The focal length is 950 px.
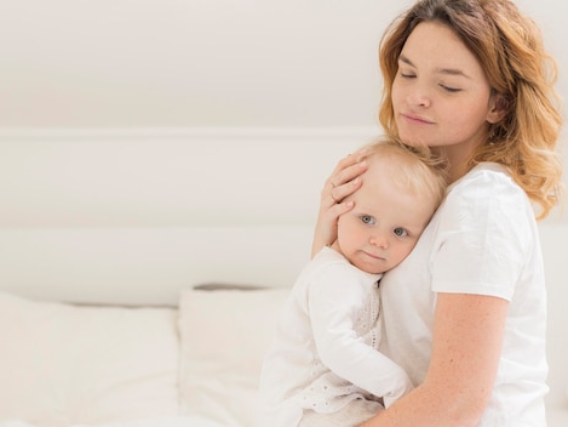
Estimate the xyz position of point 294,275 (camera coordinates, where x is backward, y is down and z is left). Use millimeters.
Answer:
(-3193, 209, -37)

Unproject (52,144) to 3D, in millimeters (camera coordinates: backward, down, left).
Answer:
(-3249, -233, 787)

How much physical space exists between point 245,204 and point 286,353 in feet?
5.78

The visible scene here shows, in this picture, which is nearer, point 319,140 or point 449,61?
point 449,61

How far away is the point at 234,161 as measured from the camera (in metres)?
3.27

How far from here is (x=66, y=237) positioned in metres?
3.14

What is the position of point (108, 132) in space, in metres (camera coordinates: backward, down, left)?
(-3.24, -0.27, 0.60)

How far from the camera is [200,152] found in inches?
129

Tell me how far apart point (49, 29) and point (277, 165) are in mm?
890

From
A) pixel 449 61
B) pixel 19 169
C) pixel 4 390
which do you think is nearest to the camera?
pixel 449 61

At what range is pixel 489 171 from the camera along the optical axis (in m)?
1.39

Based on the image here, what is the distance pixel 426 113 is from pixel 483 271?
31cm

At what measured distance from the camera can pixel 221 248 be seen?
316cm

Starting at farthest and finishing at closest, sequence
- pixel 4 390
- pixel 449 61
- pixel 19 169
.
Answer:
pixel 19 169 → pixel 4 390 → pixel 449 61

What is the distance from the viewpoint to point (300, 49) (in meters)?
2.98

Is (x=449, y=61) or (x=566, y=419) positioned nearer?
(x=449, y=61)

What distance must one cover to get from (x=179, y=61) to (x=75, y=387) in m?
1.05

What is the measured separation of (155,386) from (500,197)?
5.50 feet

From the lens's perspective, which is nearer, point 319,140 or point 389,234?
point 389,234

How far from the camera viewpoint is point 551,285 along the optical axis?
3194 mm

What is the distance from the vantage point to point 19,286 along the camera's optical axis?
10.3 feet

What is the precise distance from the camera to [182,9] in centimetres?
280

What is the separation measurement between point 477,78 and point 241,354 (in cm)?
149
